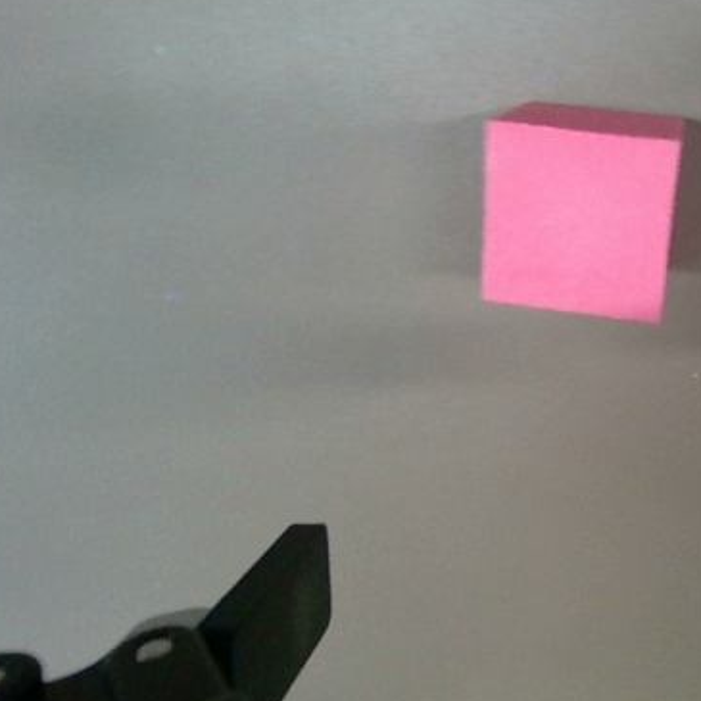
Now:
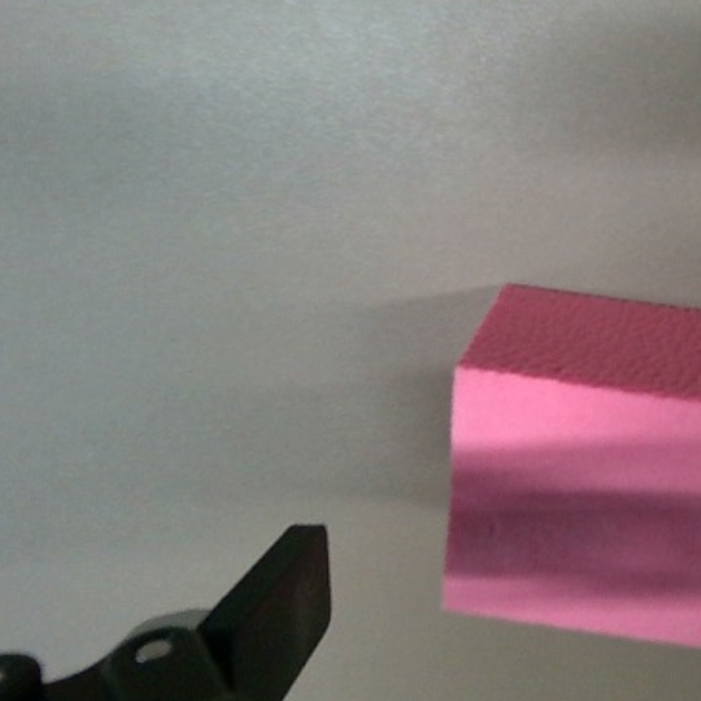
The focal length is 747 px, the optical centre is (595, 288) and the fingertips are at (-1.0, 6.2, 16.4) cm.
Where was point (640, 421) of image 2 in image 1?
[610, 153]
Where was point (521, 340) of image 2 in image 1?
[534, 116]
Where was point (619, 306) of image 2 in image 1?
[609, 111]
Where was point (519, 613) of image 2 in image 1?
[531, 301]
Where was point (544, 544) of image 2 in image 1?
[546, 247]
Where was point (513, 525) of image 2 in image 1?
[526, 234]
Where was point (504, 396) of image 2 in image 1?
[520, 140]
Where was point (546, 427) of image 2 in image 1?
[548, 160]
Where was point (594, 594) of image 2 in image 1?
[579, 283]
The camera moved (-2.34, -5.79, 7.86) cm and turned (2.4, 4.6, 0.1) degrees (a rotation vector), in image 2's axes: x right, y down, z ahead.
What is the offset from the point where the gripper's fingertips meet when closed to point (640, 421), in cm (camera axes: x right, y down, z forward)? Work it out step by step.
Match in image 1: (610, 153)
Lens distortion: small
Without the rotation = (610, 153) rotated by (-2.4, -4.6, -0.1) degrees = (550, 185)
Shift in y = 185 − 421 = -236 px
Pixels from centre = 185 − 288 = -103 px
Depth = (focal length × move down − pixels from centre × move ahead) / shift = (747 × (-5.79) − (-103) × 7.86) / (-236) = (-4325.13 − (-809.58)) / (-236) = -3515.55 / (-236) = 14.9 cm
Right of the camera = (x − centre x) × depth / focal length = (640 − 595) × 14.9 / 747 = 0.9 cm
Down from the camera = (y − centre y) × depth / focal length = (421 − 288) × 14.9 / 747 = 2.7 cm
Offset = (right, down, depth) − fingertips = (0.9, 2.7, 14.9) − (-1.0, 6.2, 16.4) = (1.9, -3.5, -1.5) cm
Between the fingers? no
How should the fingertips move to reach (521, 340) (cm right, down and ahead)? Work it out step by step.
Match in image 1: (534, 116)
Lens distortion: small
Without the rotation = (534, 116) rotated by (-2.4, -4.6, -0.1) degrees = (474, 147)
Shift in y = 147 − 340 = -193 px
Pixels from centre = 147 − 288 = -141 px
Depth = (focal length × move down − pixels from centre × move ahead) / shift = (747 × (-5.79) − (-141) × 7.86) / (-193) = (-4325.13 − (-1108.26)) / (-193) = -3216.87 / (-193) = 16.7 cm
Right of the camera = (x − centre x) × depth / focal length = (521 − 595) × 16.7 / 747 = -1.7 cm
Down from the camera = (y − centre y) × depth / focal length = (340 − 288) × 16.7 / 747 = 1.2 cm
Offset = (right, down, depth) − fingertips = (-1.7, 1.2, 16.7) − (-1.0, 6.2, 16.4) = (-0.7, -5.0, 0.3) cm
Between the fingers? no
